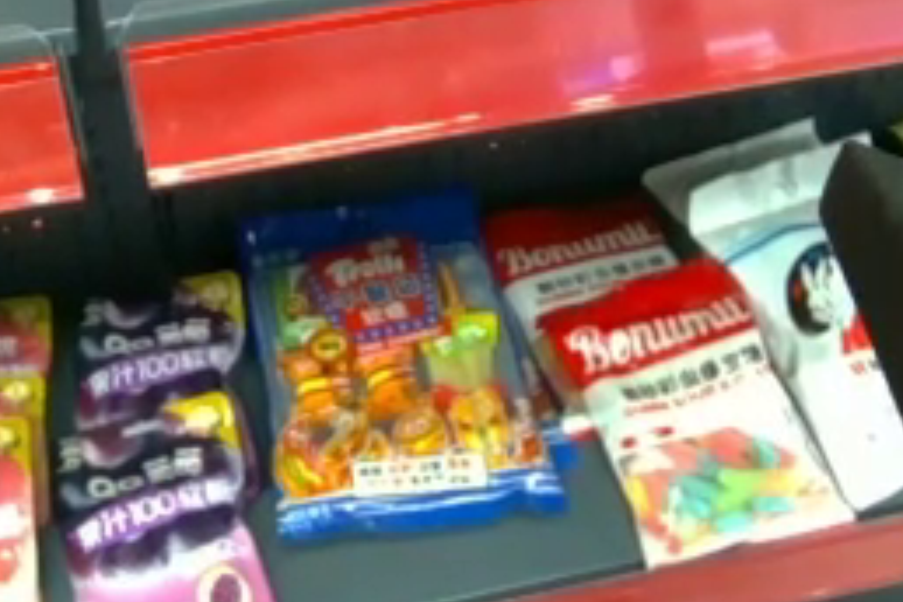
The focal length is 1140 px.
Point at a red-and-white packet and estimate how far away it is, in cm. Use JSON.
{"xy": [659, 344], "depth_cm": 67.8}
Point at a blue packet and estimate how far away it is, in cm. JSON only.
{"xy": [411, 439], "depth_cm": 65.2}
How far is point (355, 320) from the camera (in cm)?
70.8
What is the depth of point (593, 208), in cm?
79.4
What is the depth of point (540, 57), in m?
0.32
